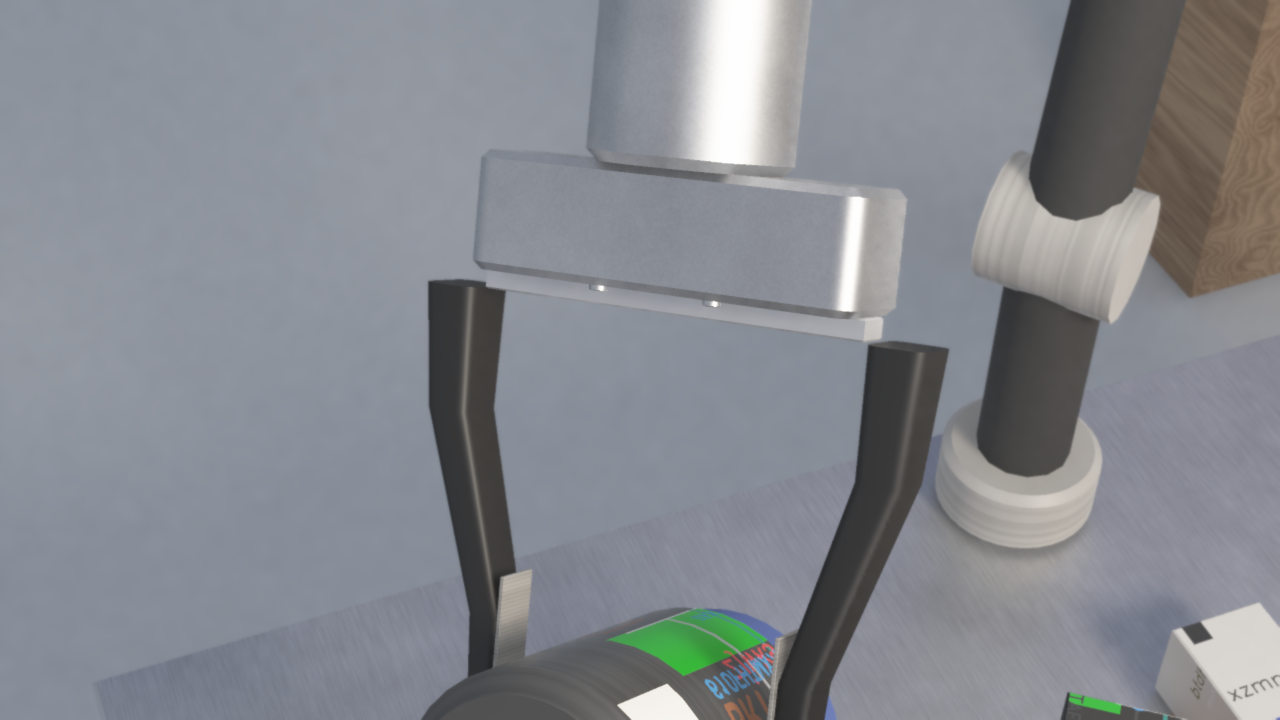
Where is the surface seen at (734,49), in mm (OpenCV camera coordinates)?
(24, -78, 517)

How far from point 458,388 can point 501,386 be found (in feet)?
4.926

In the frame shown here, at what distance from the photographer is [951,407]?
206.2cm

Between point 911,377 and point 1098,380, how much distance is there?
1635mm

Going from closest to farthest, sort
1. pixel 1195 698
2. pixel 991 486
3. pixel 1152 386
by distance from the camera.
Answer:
pixel 1195 698, pixel 991 486, pixel 1152 386

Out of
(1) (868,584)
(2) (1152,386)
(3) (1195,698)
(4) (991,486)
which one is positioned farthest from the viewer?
(2) (1152,386)

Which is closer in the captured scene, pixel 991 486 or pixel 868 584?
pixel 868 584

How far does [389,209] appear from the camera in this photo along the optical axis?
2.277m

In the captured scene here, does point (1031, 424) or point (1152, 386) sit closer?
point (1031, 424)

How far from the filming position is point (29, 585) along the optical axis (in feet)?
6.151

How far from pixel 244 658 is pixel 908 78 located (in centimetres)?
172.3

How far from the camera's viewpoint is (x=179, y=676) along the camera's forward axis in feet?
2.901

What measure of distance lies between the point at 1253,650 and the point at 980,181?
1.519m

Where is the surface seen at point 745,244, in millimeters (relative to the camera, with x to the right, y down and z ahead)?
(27, -29, 521)

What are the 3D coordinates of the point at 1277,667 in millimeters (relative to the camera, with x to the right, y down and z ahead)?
(263, 127, 845)

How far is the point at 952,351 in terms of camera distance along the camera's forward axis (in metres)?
2.123

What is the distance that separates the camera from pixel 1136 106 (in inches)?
31.75

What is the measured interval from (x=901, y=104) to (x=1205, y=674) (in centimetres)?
165.2

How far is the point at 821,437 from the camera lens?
202.9cm

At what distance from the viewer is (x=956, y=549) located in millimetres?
944

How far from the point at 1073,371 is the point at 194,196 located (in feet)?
5.152

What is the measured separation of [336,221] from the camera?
226.1 cm
